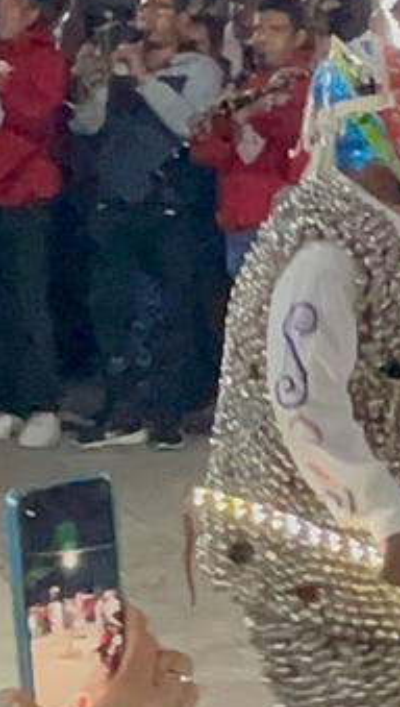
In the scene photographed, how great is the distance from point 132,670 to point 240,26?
8.89 metres

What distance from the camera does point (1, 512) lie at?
975 cm

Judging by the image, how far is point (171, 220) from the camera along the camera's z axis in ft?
36.3

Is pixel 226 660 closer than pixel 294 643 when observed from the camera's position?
No

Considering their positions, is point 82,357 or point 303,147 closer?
point 303,147

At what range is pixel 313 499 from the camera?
4915 mm

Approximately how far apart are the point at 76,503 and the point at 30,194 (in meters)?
5.30

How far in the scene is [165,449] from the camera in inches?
428

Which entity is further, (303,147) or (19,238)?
(19,238)

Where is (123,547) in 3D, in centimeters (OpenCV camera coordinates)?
(-24, 62, 902)

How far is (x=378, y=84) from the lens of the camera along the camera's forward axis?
5.00 meters

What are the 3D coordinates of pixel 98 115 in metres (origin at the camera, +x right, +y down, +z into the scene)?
(-0.39, -0.92, 10.94)

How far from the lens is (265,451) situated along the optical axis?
496cm

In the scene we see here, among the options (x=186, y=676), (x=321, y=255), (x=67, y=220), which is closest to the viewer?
(x=186, y=676)

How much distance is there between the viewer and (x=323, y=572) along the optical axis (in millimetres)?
4882

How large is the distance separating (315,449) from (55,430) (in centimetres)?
626

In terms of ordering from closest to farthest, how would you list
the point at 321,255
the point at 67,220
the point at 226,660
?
the point at 321,255
the point at 226,660
the point at 67,220

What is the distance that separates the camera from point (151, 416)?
11009 mm

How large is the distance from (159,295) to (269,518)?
6.28m

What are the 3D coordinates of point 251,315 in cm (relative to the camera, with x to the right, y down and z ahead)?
(9, -7, 498)

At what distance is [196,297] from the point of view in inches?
441

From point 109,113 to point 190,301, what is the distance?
0.82 metres

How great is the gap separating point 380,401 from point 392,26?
29.3 inches
